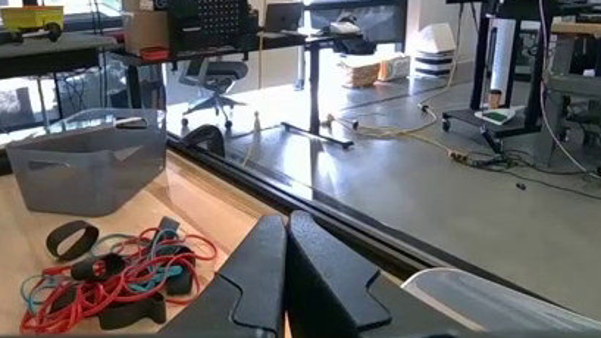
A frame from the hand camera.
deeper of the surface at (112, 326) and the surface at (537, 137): the surface at (537, 137)
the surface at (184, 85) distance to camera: 3.51m
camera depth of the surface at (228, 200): 0.57m
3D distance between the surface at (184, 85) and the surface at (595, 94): 2.61m
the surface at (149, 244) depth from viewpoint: 0.46m
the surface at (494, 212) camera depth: 2.52m
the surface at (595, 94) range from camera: 2.84m
